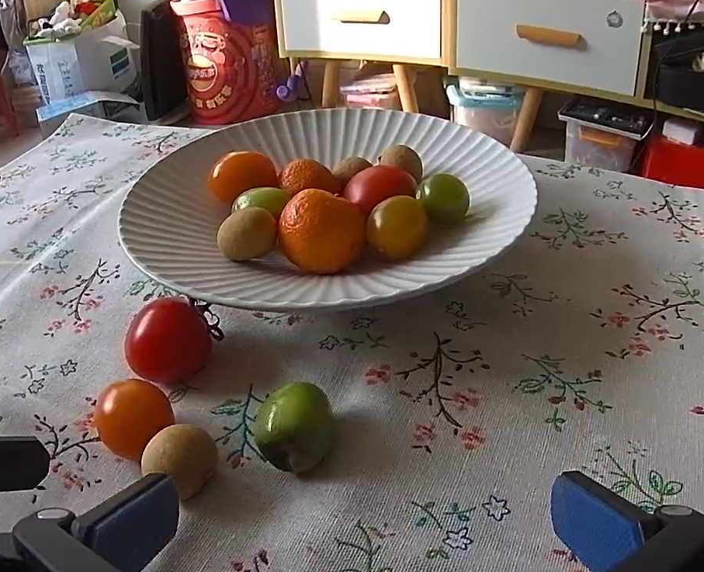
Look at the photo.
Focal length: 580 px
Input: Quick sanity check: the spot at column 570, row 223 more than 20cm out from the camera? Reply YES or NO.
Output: YES
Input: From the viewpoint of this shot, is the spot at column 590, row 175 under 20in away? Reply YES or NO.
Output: YES
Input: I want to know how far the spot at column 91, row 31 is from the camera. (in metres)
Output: Maybe 1.387m.
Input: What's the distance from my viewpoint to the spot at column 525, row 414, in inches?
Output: 8.0in or so.
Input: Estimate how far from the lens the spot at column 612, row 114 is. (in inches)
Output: Approximately 40.1in.
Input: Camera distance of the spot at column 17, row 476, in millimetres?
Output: The camera is 158mm from the spot at column 17, row 476.
